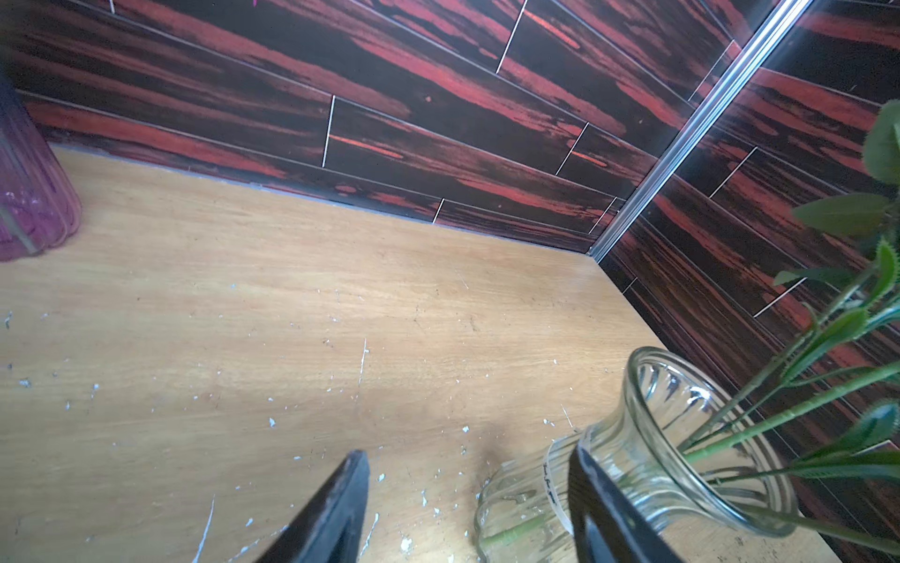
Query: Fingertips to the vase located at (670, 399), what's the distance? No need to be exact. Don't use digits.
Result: Seventeen centimetres
